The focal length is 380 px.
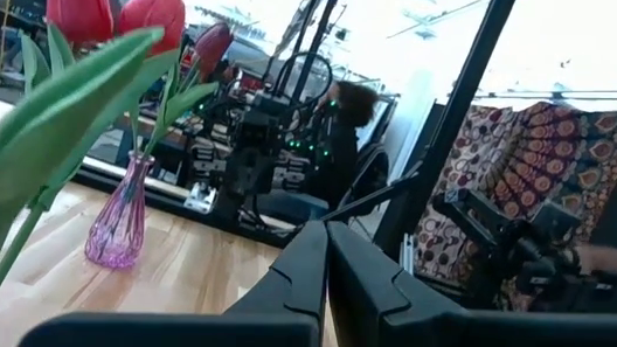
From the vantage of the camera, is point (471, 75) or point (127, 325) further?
point (471, 75)

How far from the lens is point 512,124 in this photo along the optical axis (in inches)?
116.02

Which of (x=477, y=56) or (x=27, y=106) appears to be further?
(x=477, y=56)

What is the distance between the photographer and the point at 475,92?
2.538 feet

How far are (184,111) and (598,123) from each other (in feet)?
8.67

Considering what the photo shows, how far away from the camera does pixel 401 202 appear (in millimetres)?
809

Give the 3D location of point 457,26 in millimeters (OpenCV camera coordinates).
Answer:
(1793, -1775, 4613)

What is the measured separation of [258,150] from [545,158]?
99.76 inches

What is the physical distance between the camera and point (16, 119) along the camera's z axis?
2.76 inches

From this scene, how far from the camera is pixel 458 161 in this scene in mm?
3561

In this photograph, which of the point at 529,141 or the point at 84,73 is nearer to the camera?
the point at 84,73

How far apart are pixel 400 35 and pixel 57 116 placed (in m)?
5.37

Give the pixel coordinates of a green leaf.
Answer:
(23, 184)

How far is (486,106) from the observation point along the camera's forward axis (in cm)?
347.2

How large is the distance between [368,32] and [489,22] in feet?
14.89

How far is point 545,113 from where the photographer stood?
2.62 metres

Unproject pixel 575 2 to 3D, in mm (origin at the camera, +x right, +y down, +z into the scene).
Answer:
(2262, -1447, 3267)

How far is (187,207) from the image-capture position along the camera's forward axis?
74.1 cm
